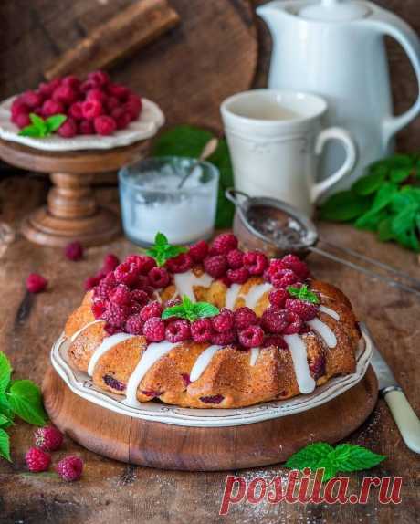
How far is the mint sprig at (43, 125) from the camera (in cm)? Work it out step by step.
Endpoints: (18, 134), (66, 116)
Physical span ≈ 4.3 cm
Span in the image = sqrt((66 - 18)^2 + (134 - 116)^2) = 51 px
Focal length ≈ 1380 px
Depth = focal length * physical span / span in the image = 1380 * 4.3 / 51 = 116.4 cm
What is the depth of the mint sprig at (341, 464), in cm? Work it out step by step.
Endpoints: (287, 459), (382, 461)
Physical span ≈ 6.3 cm
Span in the image = sqrt((382 - 287)^2 + (461 - 459)^2) = 95 px
Depth = focal length * physical span / span in the image = 1380 * 6.3 / 95 = 91.5 cm
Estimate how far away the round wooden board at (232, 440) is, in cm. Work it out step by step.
Endpoints: (44, 405), (375, 407)
Physical span ≈ 22.1 cm
Span in the image = sqrt((375 - 44)^2 + (407 - 405)^2) = 331 px
Depth = focal length * physical span / span in the image = 1380 * 22.1 / 331 = 92.1 cm
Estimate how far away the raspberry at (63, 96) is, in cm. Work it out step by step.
Endpoints: (54, 89), (75, 99)
Physical span ≈ 2.0 cm
Span in the image = sqrt((75 - 54)^2 + (99 - 89)^2) = 23 px
Depth = focal length * physical span / span in the image = 1380 * 2.0 / 23 = 120.0 cm
